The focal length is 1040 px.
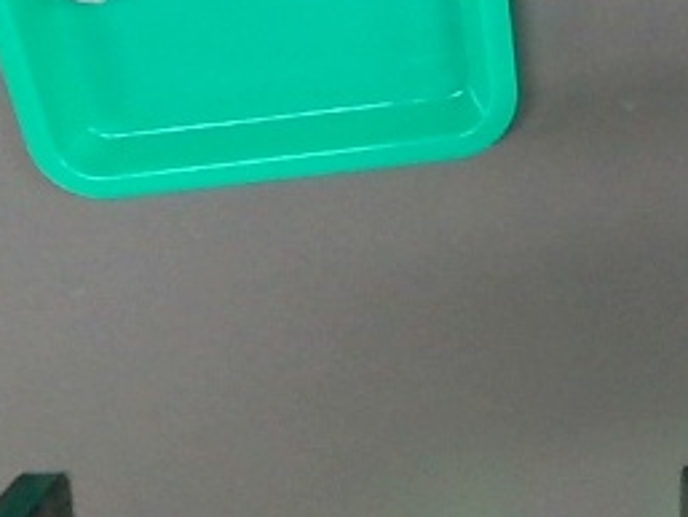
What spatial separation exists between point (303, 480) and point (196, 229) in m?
0.198

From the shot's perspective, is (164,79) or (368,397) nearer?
(164,79)

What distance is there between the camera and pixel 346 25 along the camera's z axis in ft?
1.798

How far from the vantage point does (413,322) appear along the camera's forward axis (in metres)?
0.642

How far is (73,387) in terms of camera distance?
2.258 feet

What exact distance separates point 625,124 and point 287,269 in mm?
216

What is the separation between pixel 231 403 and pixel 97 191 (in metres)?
0.176

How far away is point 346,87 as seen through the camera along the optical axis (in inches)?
22.29

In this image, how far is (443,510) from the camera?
719mm

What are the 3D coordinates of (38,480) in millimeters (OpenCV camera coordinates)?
(-42, 31, 155)

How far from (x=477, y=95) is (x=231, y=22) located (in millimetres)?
137

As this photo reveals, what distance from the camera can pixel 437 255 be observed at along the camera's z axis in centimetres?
61.6

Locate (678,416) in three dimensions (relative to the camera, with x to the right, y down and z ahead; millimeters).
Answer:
(216, 101, 663)

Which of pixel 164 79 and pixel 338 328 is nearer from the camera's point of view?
pixel 164 79

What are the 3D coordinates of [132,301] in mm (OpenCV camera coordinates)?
(-127, 24, 651)

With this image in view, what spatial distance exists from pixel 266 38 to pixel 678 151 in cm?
23.7

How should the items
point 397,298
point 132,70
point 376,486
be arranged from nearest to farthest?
1. point 132,70
2. point 397,298
3. point 376,486

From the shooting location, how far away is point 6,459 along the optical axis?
724 millimetres

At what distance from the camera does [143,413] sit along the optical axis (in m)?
0.695

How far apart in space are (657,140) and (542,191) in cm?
7.1

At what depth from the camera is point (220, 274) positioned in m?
0.636

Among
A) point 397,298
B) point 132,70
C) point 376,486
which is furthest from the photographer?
point 376,486
